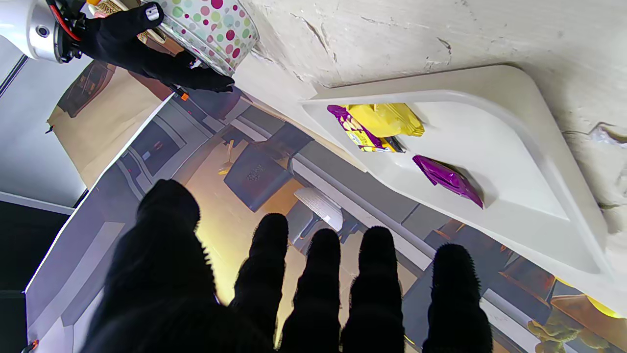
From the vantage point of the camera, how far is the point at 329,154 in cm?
65.7

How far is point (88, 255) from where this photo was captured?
94.4 centimetres

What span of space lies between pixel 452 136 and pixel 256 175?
547mm

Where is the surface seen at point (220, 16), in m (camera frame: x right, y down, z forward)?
(-0.099, -0.198, 0.320)

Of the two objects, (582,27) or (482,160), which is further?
(482,160)

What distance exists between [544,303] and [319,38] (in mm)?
497

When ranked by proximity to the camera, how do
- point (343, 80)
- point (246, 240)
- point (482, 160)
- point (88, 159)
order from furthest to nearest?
1. point (88, 159)
2. point (246, 240)
3. point (343, 80)
4. point (482, 160)

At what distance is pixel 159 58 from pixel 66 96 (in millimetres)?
3521

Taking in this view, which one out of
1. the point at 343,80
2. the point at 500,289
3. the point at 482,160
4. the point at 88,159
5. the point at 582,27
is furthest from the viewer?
the point at 88,159

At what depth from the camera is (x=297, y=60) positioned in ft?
1.24

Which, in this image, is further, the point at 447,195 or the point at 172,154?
the point at 172,154

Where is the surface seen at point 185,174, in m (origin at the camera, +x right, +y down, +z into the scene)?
(-0.379, -0.025, 0.867)

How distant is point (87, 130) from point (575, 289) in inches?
126.60

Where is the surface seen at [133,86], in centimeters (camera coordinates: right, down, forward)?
(-153.8, -87.2, 242.3)

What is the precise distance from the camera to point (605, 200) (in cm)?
18.9

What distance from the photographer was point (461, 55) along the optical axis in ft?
0.56

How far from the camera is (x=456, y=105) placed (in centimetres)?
20.9

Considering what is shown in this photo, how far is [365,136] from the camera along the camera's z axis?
1.167 ft

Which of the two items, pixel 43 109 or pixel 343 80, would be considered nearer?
pixel 343 80

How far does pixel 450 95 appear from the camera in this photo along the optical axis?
0.14 meters

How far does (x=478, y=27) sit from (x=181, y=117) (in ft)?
3.44

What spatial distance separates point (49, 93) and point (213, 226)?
295.9 centimetres

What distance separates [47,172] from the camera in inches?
108.35
